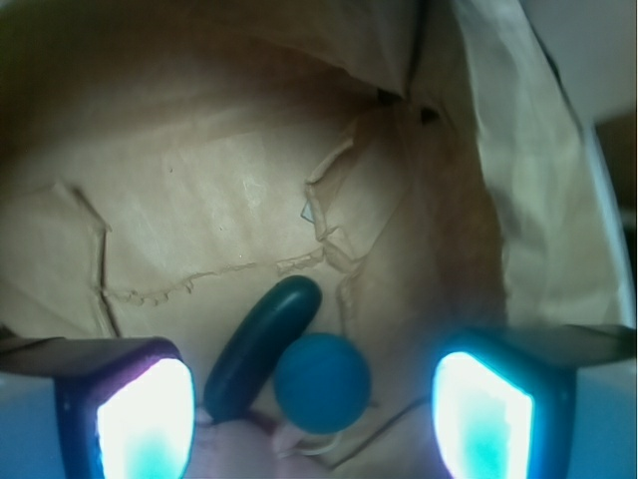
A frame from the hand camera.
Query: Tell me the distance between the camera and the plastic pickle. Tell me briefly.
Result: The plastic pickle appears at a camera distance of 14.1cm.
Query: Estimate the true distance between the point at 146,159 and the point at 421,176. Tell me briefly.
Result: The point at 146,159 and the point at 421,176 are 13.3cm apart.
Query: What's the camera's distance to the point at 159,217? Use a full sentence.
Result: The estimated depth of the point at 159,217 from the camera is 15.4cm.
